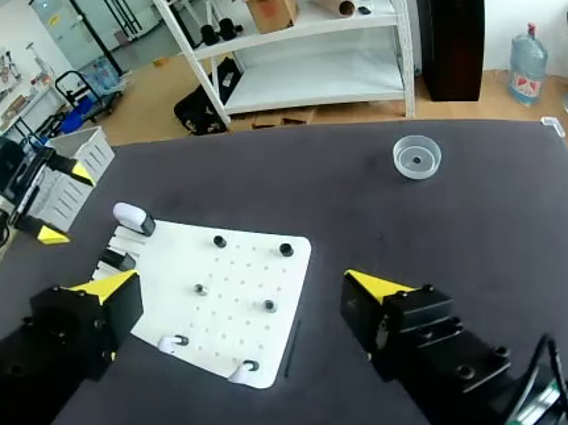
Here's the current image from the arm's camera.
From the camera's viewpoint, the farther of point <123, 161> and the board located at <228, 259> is point <123, 161>.
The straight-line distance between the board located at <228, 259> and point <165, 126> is two hundred nine centimetres.
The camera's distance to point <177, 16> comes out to two hundred sixty-three centimetres.
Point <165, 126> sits two hundred four centimetres from the camera.
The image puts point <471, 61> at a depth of one hundred six centimetres.
